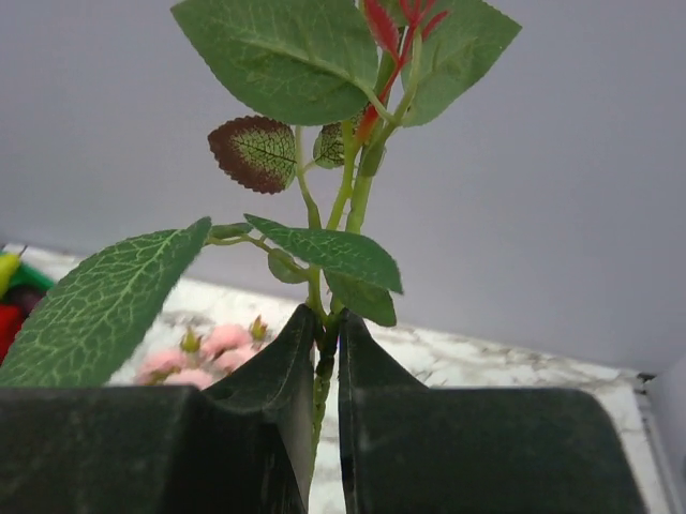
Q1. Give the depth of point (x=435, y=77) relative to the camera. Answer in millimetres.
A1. ~120 mm

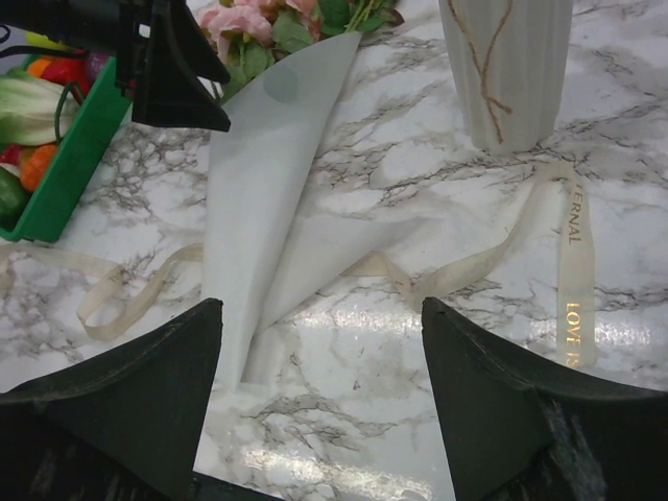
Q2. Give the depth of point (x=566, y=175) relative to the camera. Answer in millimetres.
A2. ~352 mm

